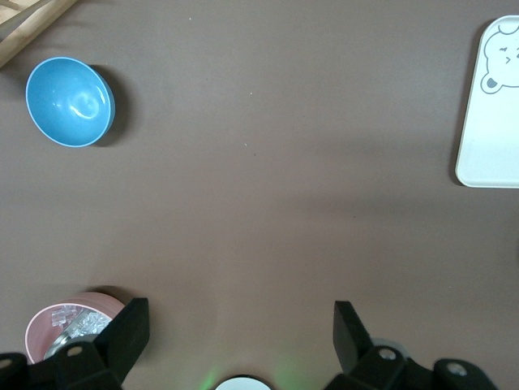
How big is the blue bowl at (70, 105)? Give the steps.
Actual size ≈ 13.1 cm
Edge pixels: (40, 130), (96, 73)
Size in pixels = √((96 − 40)² + (130 − 73)²) = 80 px
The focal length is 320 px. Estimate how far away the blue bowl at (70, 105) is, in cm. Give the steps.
Distance from the camera = focal length × actual size / size in pixels = 320 × 13.1 / 80 = 52.4 cm
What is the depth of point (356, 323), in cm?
12.7
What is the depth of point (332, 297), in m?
0.63
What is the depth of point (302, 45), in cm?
50.6
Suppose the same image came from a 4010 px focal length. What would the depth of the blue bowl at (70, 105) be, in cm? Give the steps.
Distance from the camera = focal length × actual size / size in pixels = 4010 × 13.1 / 80 = 656.6 cm
